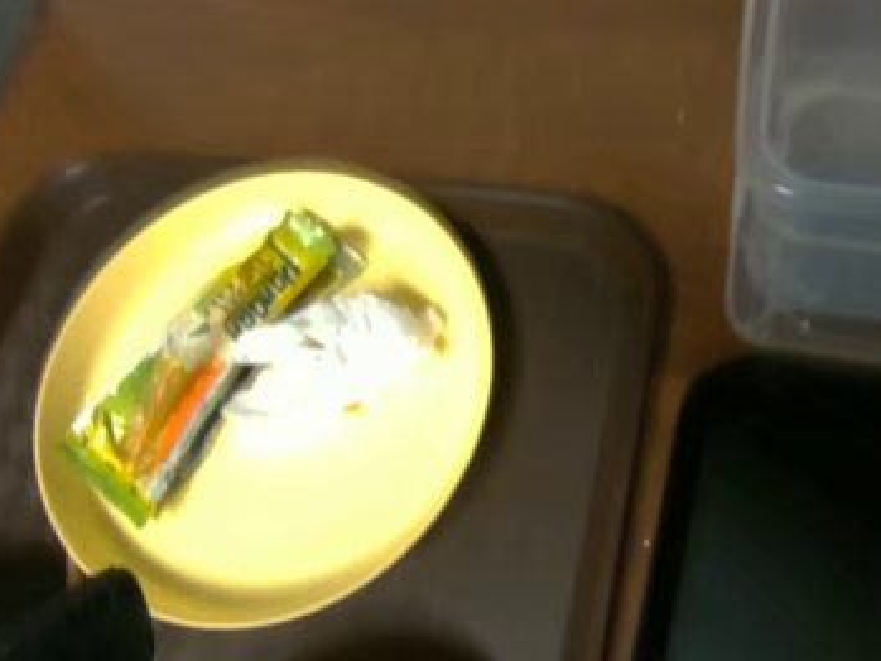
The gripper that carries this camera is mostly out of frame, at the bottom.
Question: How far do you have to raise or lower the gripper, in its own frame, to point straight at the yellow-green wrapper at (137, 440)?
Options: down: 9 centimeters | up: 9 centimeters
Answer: down: 9 centimeters

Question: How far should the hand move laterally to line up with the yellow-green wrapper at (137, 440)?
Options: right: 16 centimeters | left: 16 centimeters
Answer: left: 16 centimeters

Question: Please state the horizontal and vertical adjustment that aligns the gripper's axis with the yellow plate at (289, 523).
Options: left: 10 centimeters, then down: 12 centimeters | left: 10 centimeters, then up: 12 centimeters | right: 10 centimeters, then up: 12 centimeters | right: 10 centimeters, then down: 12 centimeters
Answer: left: 10 centimeters, then down: 12 centimeters

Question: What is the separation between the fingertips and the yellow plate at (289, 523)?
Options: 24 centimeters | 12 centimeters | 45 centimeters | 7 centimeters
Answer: 24 centimeters

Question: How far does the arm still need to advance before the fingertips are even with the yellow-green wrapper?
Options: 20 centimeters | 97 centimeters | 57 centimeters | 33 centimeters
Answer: 20 centimeters

